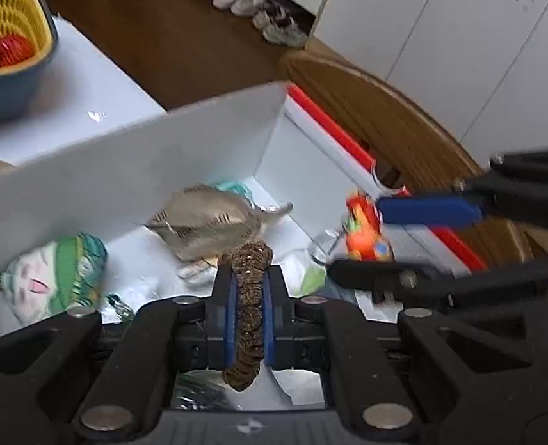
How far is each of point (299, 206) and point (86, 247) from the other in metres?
0.188

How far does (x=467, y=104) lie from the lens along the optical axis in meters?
1.716

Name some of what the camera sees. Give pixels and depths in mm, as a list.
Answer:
- green-and-white doll-face pouch (55, 279): 267 mm
- horse (365, 234): 213 mm

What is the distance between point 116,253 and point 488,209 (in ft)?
0.842

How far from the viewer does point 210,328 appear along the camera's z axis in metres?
0.100

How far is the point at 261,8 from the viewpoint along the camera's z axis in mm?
2104

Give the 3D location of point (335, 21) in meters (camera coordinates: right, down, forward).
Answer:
(0.275, -0.860, 1.929)

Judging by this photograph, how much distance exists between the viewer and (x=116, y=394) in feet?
0.216

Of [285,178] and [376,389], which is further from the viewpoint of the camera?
[285,178]

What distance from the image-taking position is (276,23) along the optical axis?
2.033m

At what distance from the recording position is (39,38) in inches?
14.76

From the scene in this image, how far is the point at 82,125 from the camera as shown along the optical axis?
1.347ft

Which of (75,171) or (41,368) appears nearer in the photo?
(41,368)

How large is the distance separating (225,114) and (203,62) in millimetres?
1631

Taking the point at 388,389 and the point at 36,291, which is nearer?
the point at 388,389

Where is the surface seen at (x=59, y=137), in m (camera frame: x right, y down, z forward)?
(-0.191, -0.072, 0.393)

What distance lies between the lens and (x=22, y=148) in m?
0.372

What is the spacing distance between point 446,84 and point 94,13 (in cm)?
152.3
